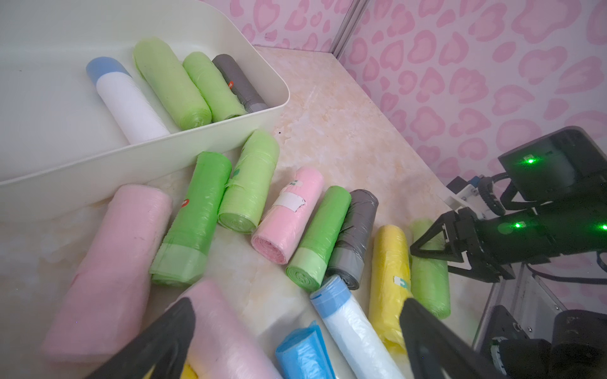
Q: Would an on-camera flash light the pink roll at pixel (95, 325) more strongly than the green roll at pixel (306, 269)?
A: yes
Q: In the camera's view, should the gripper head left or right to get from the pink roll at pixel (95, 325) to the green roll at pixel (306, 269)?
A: right
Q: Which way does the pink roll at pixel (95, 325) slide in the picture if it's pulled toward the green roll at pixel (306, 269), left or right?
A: right
